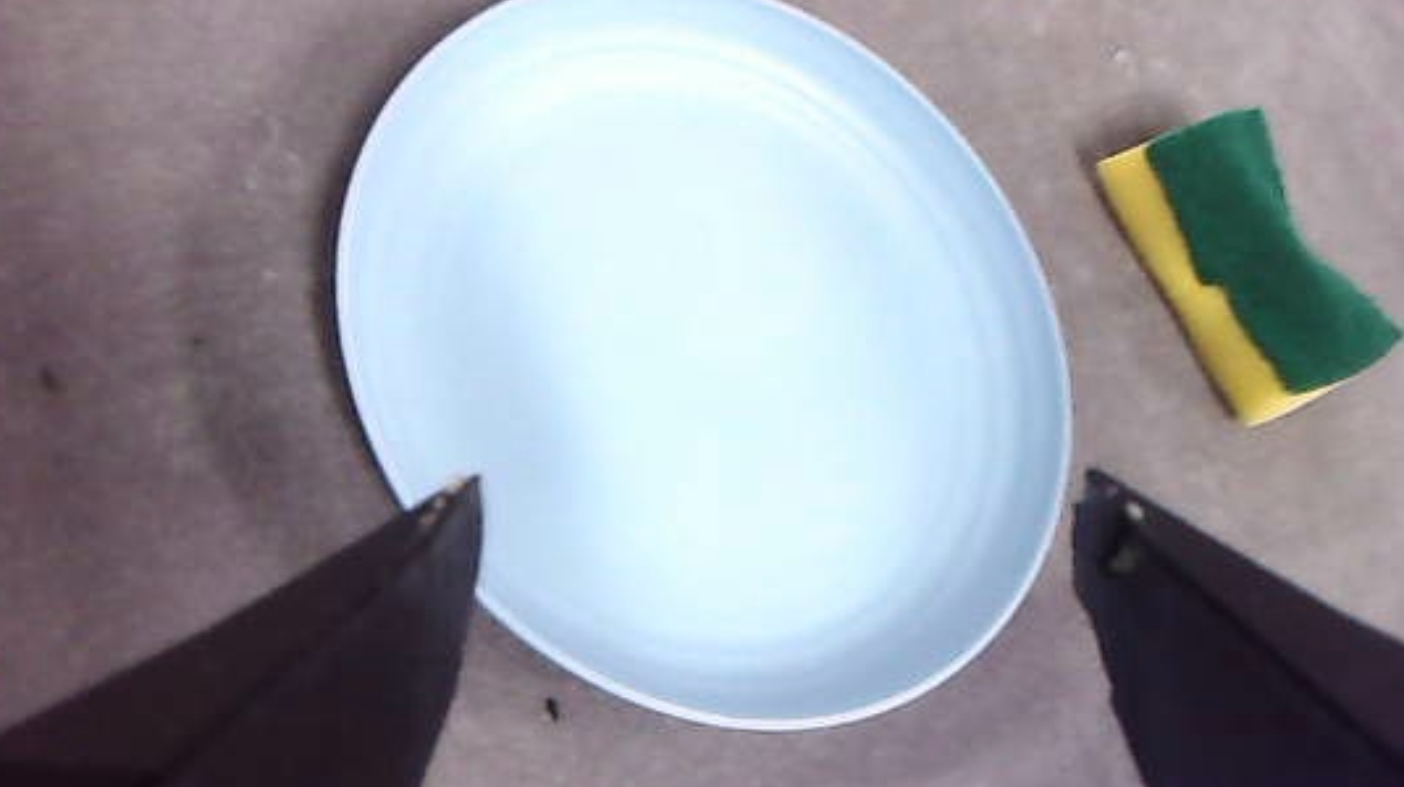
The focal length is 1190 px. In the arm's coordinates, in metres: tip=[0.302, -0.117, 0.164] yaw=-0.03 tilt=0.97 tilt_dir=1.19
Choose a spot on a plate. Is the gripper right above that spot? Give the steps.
Plate: pixel (702, 350)
Going straight down, the gripper lands at: (450, 737)
Gap right in the image ≈ 0.051 m
Gap up in the image ≈ 0.100 m
Image right, in the arm's axes = (cos(yaw), sin(yaw)) = (cos(-0.03), sin(-0.03)) = (1.000, -0.030)
Image up, in the arm's axes = (-sin(yaw), cos(yaw)) = (0.030, 1.000)
Move = gap right * image right + gap up * image up = 0.051 * (1.000, -0.030) + 0.100 * (0.030, 1.000) = (0.054, 0.098) m
Goal = tip + move = (0.302, -0.117) + (0.054, 0.098) = (0.356, -0.019) m
Length of the move = sqrt(0.054^2 + 0.098^2) = 0.112 m
Lined up (within 0.02 m)? 0.112 >= 0.02, so no
